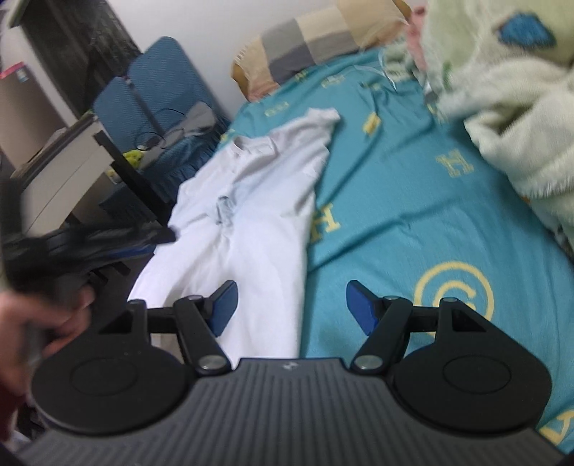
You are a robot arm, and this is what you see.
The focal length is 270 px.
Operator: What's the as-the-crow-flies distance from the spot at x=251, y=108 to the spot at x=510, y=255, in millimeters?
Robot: 828
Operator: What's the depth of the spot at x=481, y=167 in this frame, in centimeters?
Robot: 28.0
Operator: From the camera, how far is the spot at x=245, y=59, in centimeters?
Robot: 98.3
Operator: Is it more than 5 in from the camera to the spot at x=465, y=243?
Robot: yes
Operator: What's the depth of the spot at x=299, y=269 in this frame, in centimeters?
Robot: 25.1
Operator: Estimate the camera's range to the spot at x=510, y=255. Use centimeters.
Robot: 19.0
